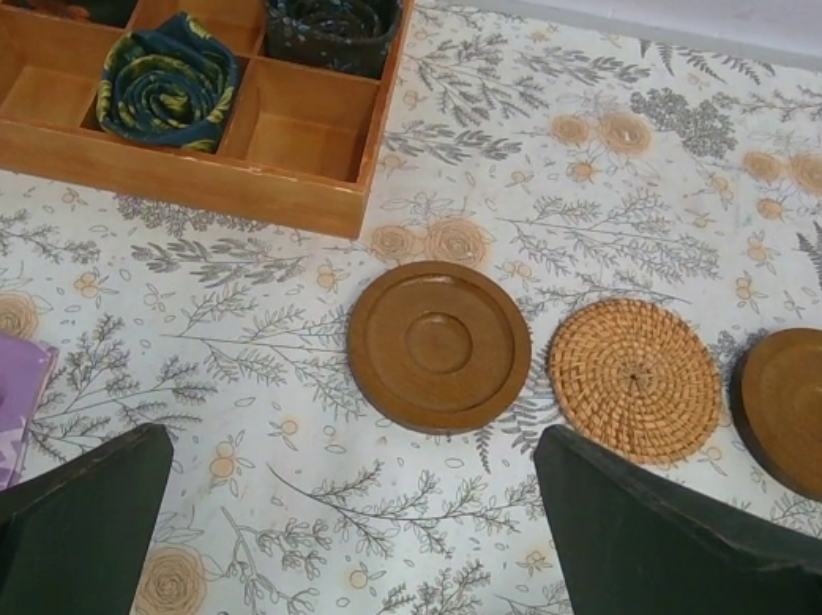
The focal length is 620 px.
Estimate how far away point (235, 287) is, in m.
0.375
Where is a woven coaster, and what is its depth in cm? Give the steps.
Position in the image: (635, 377)
Edges: (557, 334), (716, 422)
Span in the image = √((716 - 557)² + (422 - 334)²) = 182 px
True span ≈ 10.6 cm
Distance from the camera = focal length · true span / span in the image = 620 · 10.6 / 182 = 36.1 cm
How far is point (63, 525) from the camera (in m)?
0.099
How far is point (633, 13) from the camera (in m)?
0.510
